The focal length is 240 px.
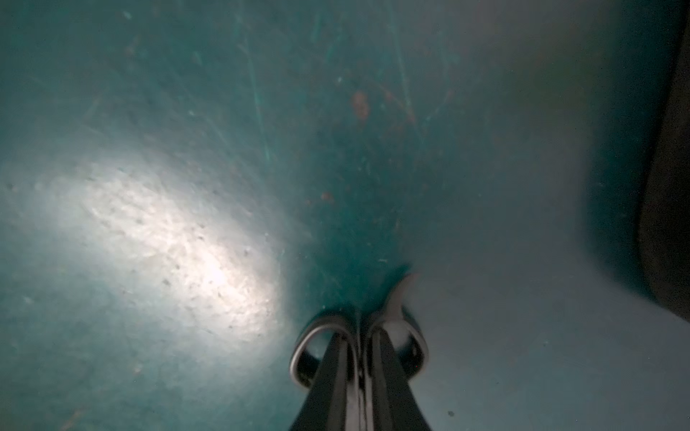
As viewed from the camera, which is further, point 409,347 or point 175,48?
point 409,347

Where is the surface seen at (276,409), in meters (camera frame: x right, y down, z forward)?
(-0.029, 0.077, 0.101)

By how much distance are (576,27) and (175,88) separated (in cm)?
12.7

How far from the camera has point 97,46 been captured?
6.7 cm

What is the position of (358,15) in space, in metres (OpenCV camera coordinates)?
(0.004, -0.055, 0.071)

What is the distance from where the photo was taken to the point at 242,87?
73 mm

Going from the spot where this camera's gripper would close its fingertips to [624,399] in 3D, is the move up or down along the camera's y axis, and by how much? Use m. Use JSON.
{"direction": "down", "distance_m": 0.037}

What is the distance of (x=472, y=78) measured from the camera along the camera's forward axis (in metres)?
0.079

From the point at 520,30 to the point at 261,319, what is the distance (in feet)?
0.419

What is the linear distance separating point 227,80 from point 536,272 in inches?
5.13

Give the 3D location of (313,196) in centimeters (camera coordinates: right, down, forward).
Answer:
(-1.1, -0.6, 8.2)

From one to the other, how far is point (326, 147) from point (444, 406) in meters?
0.118

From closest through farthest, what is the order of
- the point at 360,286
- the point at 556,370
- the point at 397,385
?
the point at 397,385, the point at 360,286, the point at 556,370

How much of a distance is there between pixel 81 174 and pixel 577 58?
16.3cm

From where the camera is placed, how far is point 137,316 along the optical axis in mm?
86

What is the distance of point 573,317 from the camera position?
0.348ft

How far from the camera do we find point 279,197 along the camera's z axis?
3.20 inches

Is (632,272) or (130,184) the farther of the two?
(632,272)

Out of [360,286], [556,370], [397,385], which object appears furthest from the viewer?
[556,370]

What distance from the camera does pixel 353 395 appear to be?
0.308ft

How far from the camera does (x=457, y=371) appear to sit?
10.6 centimetres

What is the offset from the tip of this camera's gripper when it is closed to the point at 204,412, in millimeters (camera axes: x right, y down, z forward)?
(-58, 25, 3)

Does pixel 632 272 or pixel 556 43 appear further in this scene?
pixel 632 272

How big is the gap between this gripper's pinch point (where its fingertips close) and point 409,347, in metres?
0.025

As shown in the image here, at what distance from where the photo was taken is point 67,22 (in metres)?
0.065

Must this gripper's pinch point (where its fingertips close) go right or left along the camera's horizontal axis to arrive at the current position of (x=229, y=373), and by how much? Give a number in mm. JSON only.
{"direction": "left", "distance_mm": 46}

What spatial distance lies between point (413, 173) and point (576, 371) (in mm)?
122
